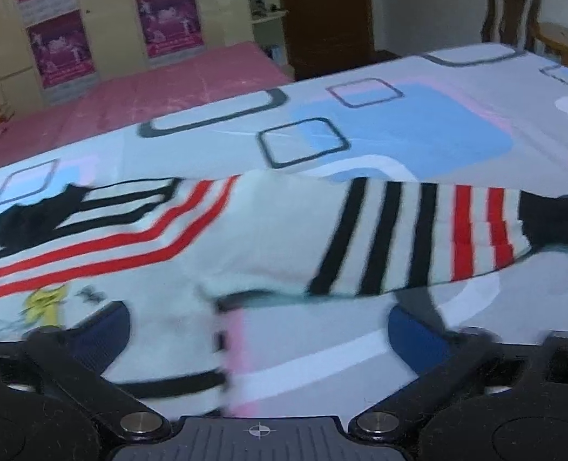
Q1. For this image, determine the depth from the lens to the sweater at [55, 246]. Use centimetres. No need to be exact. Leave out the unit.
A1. 38

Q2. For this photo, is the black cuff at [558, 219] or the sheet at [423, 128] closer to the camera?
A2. black cuff

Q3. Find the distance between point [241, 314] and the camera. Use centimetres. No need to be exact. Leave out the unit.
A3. 29

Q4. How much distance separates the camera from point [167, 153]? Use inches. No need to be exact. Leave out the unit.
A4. 21

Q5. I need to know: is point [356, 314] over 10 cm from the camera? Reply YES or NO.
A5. YES.

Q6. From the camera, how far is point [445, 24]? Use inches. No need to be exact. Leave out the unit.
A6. 93

